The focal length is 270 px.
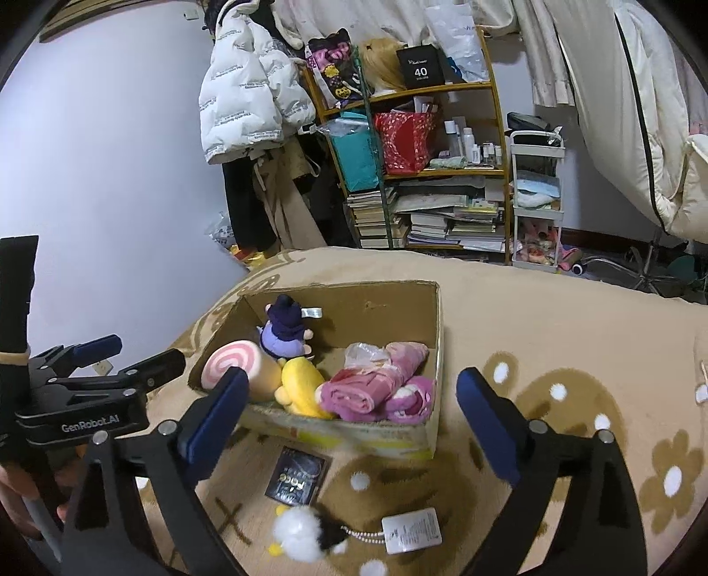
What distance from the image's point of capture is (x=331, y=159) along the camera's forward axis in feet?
3.889

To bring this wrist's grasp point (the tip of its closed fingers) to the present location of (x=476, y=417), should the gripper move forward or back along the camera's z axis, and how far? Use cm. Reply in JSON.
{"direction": "back", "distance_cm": 4.2}

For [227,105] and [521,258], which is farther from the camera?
[521,258]

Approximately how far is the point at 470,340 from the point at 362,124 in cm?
89.6

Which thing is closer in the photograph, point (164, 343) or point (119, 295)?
point (119, 295)

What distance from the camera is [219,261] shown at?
1291 mm

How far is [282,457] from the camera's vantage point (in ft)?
0.800

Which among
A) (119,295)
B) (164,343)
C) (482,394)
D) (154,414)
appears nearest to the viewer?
(482,394)

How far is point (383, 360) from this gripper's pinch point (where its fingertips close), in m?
0.118

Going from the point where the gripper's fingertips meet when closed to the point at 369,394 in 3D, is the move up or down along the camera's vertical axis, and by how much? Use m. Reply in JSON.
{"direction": "down", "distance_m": 0.042}

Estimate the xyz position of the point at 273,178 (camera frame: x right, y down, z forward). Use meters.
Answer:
(-0.346, -0.501, 1.082)

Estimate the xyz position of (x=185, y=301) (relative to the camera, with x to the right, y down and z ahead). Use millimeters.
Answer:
(-830, 39, 1177)

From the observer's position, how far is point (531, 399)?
0.236 meters

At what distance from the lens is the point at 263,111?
2.457 feet

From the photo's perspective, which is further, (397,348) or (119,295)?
(119,295)

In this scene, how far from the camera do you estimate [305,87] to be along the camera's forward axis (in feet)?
2.833

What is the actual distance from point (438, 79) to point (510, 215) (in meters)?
0.571

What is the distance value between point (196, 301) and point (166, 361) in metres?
1.273

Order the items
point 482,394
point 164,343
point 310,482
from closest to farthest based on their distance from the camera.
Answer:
point 482,394 < point 310,482 < point 164,343

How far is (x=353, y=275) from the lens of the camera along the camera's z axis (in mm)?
525

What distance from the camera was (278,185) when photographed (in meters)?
1.115

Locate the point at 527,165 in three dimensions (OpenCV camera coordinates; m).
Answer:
(0.716, -0.528, 0.862)

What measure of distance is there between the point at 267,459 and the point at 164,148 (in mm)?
1340

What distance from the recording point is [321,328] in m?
0.342

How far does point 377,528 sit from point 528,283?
401mm

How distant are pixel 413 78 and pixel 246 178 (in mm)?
783

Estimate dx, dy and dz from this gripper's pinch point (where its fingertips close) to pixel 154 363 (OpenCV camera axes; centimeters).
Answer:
(-12.4, 0.6, 0.3)
